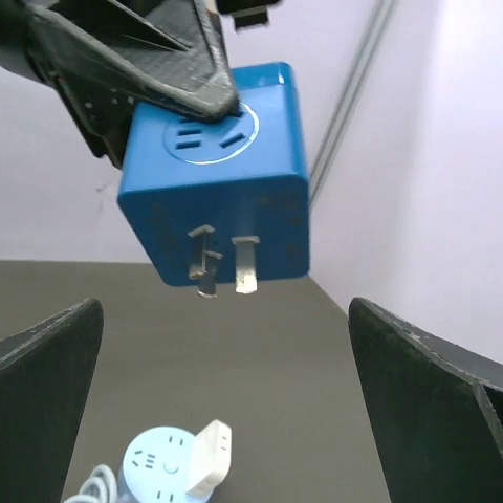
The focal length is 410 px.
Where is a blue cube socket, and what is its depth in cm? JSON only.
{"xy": [213, 201], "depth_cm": 12.5}
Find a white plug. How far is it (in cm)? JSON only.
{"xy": [211, 450], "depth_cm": 41.0}
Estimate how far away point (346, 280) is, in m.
0.873
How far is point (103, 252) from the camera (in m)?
0.836
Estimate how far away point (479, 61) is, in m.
0.633
